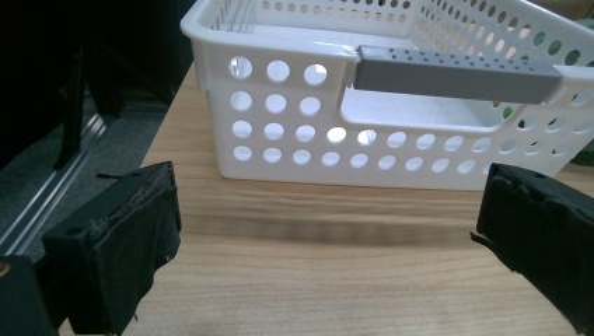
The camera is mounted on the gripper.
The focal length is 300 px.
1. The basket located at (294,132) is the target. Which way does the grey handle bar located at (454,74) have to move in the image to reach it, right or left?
left
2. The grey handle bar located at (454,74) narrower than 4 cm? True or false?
true
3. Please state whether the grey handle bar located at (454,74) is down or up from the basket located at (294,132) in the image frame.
up
